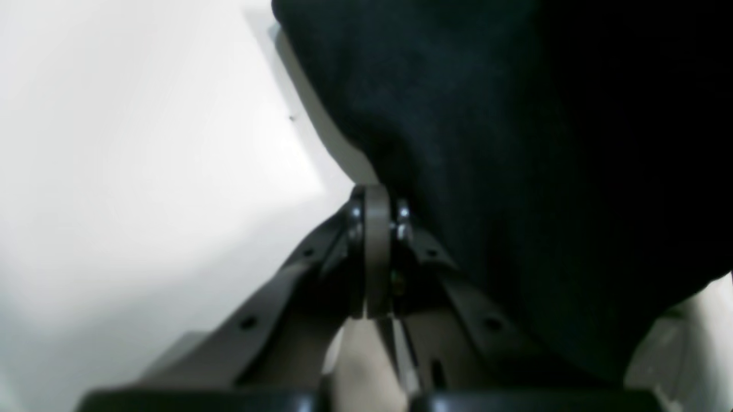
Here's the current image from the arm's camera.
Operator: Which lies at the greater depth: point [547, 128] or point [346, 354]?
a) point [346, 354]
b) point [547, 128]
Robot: b
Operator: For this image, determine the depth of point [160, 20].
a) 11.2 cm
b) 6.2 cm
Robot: a
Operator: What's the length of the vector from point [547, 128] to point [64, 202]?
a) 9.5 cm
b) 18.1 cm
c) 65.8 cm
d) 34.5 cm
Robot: b
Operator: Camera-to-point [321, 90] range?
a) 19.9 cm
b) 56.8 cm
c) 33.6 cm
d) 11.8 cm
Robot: d
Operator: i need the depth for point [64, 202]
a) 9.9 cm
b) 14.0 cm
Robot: a
